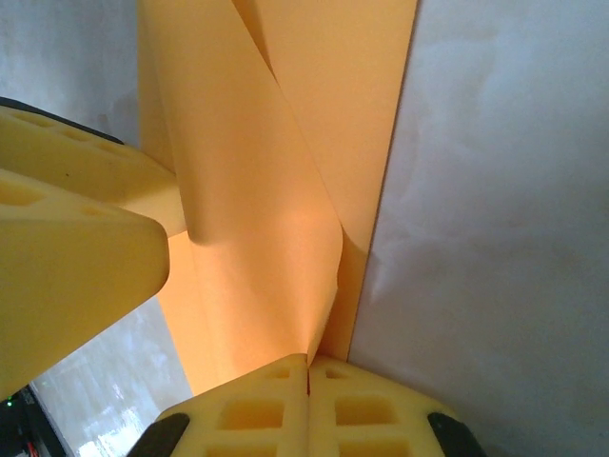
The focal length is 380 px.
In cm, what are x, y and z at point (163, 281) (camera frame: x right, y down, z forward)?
(-3.1, 1.1, 8.2)

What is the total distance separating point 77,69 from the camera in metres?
0.155

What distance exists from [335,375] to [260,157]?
0.170ft

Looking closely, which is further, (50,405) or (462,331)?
(50,405)

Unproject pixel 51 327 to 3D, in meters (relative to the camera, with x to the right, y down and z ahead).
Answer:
(-0.043, 0.016, 0.064)

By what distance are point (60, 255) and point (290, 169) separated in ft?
0.154

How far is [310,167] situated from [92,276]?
4.7 centimetres

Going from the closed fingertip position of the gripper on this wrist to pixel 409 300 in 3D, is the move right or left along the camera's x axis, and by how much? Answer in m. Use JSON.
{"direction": "right", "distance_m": 0.020}

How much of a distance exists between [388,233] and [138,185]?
7.7 cm

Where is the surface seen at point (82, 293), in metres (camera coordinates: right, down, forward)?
(-0.040, 0.011, 0.067)

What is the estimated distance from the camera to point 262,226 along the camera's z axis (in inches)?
3.60

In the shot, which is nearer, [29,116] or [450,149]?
[450,149]

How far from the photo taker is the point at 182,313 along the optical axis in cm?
13.3

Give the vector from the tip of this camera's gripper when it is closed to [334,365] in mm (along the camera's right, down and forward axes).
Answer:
(6, -6, -10)

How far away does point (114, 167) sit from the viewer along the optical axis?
109mm

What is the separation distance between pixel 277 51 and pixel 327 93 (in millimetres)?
17

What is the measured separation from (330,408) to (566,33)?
0.067 m

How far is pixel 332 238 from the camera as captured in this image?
0.261 ft

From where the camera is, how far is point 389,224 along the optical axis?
2.83 inches

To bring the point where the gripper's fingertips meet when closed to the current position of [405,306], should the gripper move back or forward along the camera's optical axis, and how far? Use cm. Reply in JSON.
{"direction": "back", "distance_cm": 2.0}

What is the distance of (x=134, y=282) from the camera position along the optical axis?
0.248 ft

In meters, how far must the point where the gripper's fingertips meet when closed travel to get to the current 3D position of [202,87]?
0.077

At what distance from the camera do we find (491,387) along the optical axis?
0.212 feet

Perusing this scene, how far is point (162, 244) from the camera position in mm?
80

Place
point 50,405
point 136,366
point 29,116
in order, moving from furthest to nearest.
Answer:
point 50,405, point 136,366, point 29,116

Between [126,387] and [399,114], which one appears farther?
[126,387]

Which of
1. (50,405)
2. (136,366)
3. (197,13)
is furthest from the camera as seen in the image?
(50,405)
